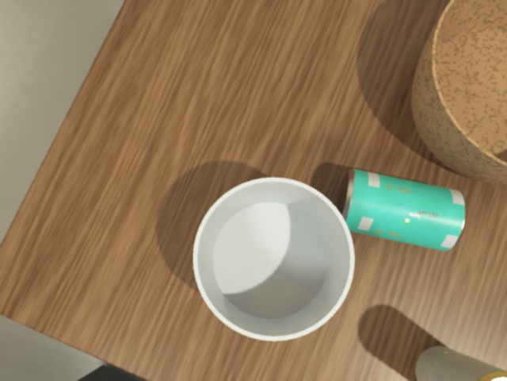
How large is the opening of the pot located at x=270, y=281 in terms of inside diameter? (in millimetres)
139 mm

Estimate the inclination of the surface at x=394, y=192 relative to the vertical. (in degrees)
71°

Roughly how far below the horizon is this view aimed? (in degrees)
80°

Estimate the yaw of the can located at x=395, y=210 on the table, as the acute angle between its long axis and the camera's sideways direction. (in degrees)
12°

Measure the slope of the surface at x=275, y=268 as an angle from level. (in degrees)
0°

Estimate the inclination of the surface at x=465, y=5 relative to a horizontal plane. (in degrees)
82°

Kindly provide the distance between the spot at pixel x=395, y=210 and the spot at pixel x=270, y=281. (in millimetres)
154 mm

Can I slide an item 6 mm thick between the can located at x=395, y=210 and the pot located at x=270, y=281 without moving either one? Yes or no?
Yes

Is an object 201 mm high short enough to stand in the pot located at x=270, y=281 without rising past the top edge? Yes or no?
No

